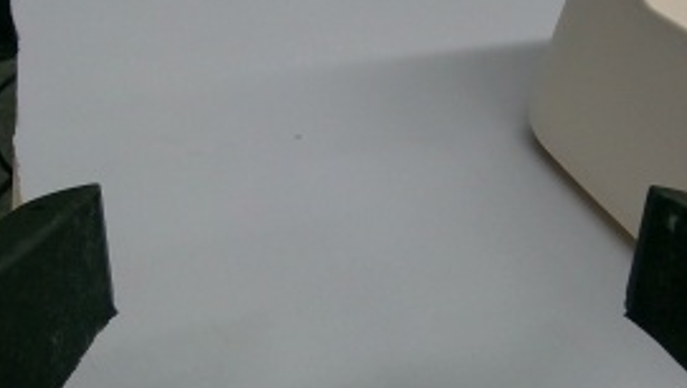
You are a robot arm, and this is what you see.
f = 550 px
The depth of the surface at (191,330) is 0.184m.
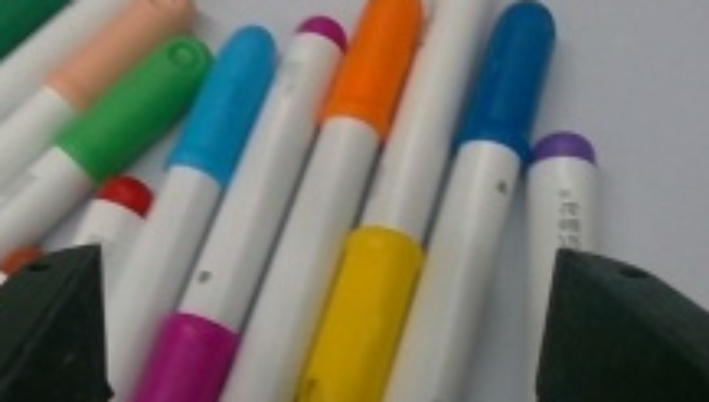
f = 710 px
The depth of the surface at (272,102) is 0.177m.
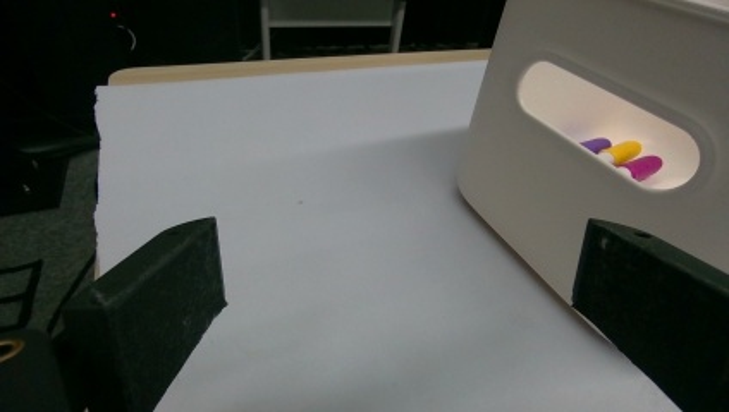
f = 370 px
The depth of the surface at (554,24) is 0.169m.
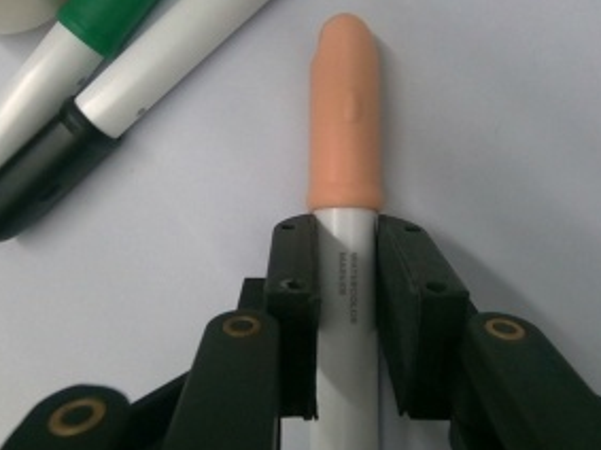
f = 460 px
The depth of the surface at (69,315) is 0.129m.
